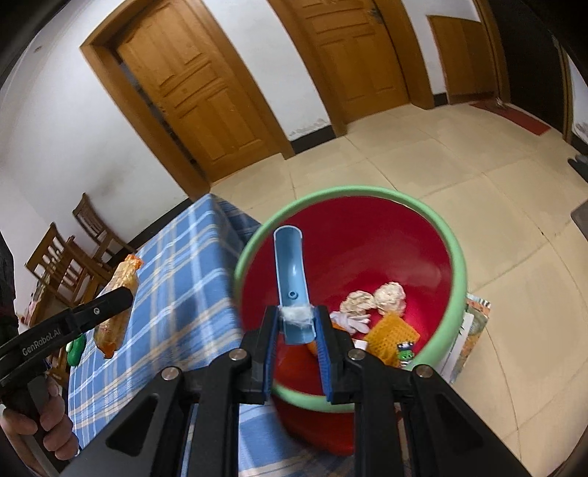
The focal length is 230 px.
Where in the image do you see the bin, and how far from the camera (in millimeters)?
[456,264], 142 millimeters

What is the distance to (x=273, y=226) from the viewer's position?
11.51 inches

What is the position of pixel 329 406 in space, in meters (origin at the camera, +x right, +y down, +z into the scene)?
(0.024, 0.114, 0.122)

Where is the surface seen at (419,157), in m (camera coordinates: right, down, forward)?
(0.722, -0.481, 1.108)

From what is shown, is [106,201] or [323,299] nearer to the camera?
[323,299]

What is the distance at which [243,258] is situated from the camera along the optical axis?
27.4cm

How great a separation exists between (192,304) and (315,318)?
168 mm

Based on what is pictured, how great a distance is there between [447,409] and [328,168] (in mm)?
1454

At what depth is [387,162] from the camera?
3.892ft

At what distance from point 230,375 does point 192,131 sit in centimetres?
216.1

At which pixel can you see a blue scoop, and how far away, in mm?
(290,272), 145 mm

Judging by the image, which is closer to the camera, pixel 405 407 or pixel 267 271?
pixel 405 407

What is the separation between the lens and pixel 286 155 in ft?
5.673

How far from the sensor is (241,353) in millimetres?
74

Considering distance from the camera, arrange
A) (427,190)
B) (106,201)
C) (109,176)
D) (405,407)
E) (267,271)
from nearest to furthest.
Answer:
(405,407)
(267,271)
(427,190)
(109,176)
(106,201)

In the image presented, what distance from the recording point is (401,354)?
303 millimetres

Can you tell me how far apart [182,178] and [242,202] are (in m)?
0.663

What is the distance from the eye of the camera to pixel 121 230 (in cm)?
191.1

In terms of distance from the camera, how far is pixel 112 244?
196.6cm
